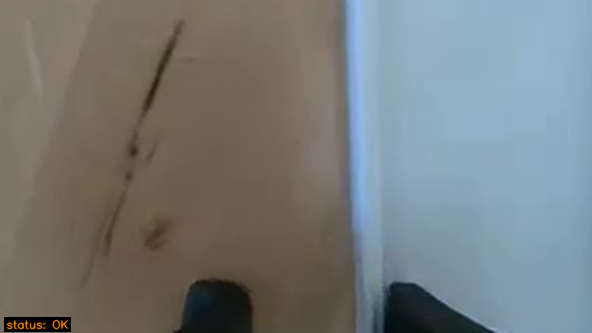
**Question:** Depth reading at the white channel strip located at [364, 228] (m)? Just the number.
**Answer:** 0.096

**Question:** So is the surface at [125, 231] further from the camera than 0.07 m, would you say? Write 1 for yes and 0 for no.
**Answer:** 1

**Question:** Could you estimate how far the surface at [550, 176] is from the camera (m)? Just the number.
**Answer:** 0.101

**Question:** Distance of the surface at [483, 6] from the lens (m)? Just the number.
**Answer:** 0.097

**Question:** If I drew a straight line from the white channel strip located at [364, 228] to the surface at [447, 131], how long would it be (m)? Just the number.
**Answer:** 0.020

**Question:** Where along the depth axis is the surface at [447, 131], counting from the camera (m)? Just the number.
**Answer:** 0.098

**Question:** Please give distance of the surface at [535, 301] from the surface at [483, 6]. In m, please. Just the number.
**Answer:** 0.048

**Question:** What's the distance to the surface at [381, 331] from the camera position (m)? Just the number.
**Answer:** 0.102

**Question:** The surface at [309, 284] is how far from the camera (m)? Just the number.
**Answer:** 0.097

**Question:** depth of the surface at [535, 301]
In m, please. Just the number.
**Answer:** 0.102

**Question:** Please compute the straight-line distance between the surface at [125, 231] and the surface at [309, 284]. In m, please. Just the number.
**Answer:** 0.030

